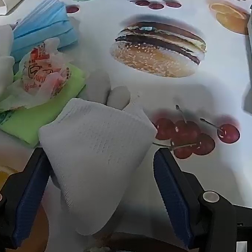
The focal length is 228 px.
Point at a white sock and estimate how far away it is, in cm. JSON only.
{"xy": [97, 155], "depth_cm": 10.9}
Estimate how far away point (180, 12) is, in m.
0.261
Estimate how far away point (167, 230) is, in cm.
11.5
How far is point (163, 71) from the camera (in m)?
0.198
